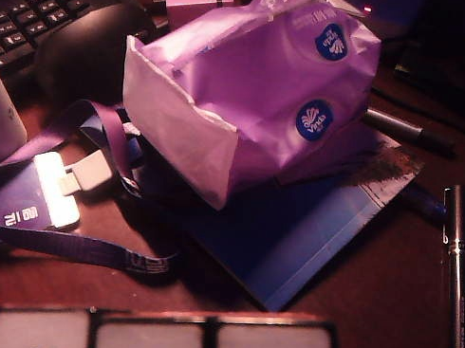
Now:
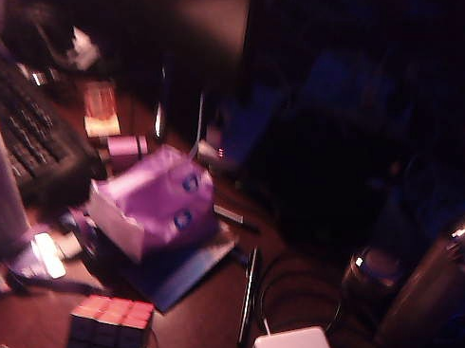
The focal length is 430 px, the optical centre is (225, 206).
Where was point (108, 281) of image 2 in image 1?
[163, 242]
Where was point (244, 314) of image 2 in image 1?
[455, 329]
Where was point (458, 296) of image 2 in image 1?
out of view
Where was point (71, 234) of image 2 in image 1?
[98, 153]
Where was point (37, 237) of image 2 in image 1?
[38, 157]
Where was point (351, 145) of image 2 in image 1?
out of view
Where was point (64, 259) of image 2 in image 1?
[81, 196]
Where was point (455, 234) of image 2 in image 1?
out of view
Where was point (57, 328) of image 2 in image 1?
hidden
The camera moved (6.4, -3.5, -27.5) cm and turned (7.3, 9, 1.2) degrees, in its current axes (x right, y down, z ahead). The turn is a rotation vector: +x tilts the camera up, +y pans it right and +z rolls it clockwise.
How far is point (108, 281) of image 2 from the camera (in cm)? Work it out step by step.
In image 1: (163, 242)
Lens distortion: small
With the camera's turn undone = (163, 242) rotated by (-7.3, -9, -1.2) degrees = (91, 303)
Disparity in y = 303 - 281 = 22 px
Pixels from centre = 303 - 206 = 97 px
Depth = (focal length × move down - pixels from centre × move ahead) / disparity = (430 × (-3.5) - 97 × (-27.5)) / 22 = (-1505 - (-2667.5)) / 22 = 1162.5 / 22 = 52.8 cm
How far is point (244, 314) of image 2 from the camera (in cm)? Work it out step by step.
In image 1: (455, 329)
Lens distortion: small
With the camera's turn undone = (455, 329) rotated by (-7.3, -9, -1.2) degrees = (385, 376)
Disparity in x = 385 - 244 = 141 px
Pixels from centre = 385 - 225 = 160 px
Depth = (focal length × move right - pixels from centre × move ahead) / disparity = (430 × 6.4 - 160 × (-27.5)) / 141 = (2752 - (-4400)) / 141 = 7152 / 141 = 50.7 cm
